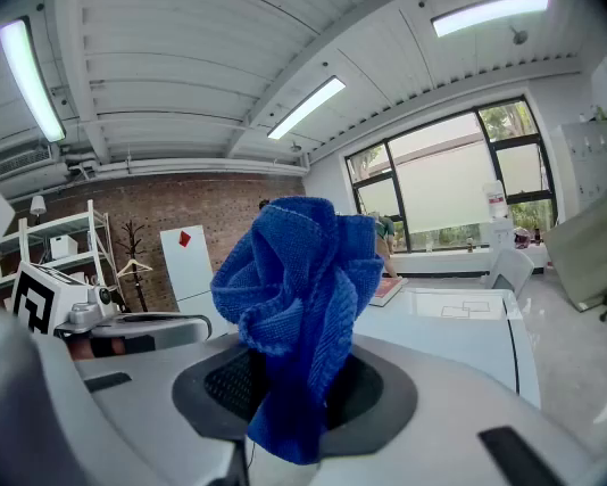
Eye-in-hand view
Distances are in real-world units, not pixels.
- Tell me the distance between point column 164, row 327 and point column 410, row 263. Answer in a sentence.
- They're about 316 centimetres apart.
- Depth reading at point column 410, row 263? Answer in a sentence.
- That's 260 centimetres.
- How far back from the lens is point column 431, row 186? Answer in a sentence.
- It's about 240 centimetres away.
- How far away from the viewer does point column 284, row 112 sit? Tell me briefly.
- 212 centimetres from the camera.
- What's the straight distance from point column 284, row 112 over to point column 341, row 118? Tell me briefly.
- Around 98 centimetres, point to point.
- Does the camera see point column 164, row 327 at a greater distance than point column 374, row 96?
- no
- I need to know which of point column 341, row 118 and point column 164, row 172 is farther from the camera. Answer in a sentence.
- Point column 341, row 118 is further away.
